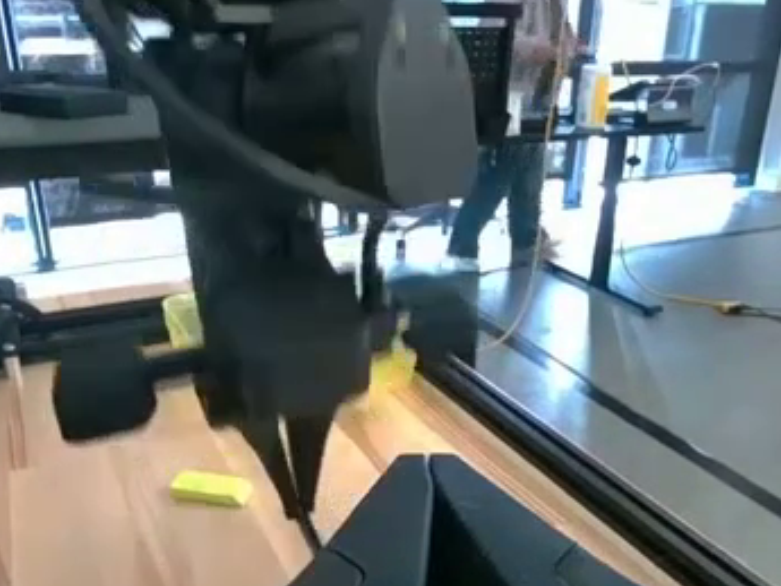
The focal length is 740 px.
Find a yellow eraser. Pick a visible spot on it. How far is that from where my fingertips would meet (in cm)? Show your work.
Where the fingertips would meet: pixel (437, 483), depth ≈ 10.9 cm
Yellow eraser: pixel (207, 489), depth ≈ 45.5 cm
Ahead = object depth − fingertip depth = 45.5 − 10.9 = 34.6 cm
Right of the fingertips ≈ -10.9 cm
Down from the fingertips ≈ 6.3 cm
Distance = √(ahead² + right² + down²) = √(34.6² + (-10.9)² + 6.3²) = 36.8 cm
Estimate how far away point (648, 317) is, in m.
3.065
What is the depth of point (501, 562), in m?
0.071
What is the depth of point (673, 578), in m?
0.389
